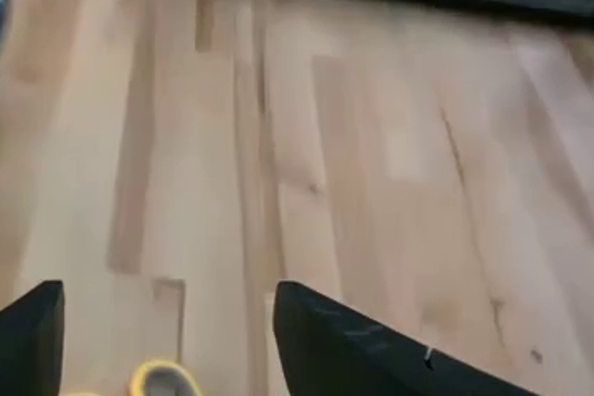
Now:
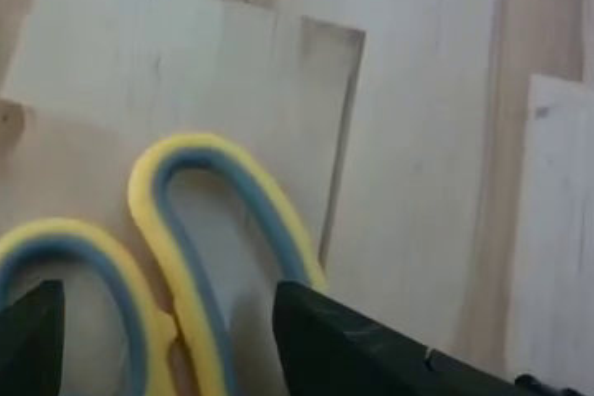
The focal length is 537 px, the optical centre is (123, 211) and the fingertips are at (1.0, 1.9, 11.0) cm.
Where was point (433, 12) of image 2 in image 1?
[215, 269]
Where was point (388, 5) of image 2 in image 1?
[195, 263]
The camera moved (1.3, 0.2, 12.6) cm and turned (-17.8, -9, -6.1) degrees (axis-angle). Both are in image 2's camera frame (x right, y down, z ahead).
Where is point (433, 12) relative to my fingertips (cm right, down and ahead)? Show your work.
Same point in image 1: (215, 269)
Lens distortion: small
With the camera's turn undone = (215, 269) rotated by (17.8, 9, 6.1) degrees = (309, 114)
Shift in x = 309 − 433 = -124 px
Pixels from centre = 309 − 123 = 186 px
Depth = (focal length × move right − pixels from centre × move ahead) ÷ shift = (537 × 1.3 − 186 × 12.6) ÷ (-124) = (698.1 − 2343.6) ÷ (-124) = -1645.5 ÷ (-124) = 13.3 cm
Right of the camera = (x − centre x) × depth ÷ focal length = (433 − 123) × 13.3 ÷ 537 = 7.7 cm
Down from the camera = (y − centre y) × depth ÷ focal length = (12 − 211) × 13.3 ÷ 537 = -4.9 cm
From the fingertips = (right, down, depth) − fingertips = (7.7, -4.9, 13.3) − (1.0, 1.9, 11.0) = (6.7, -6.8, 2.3) cm
Between the fingers? no
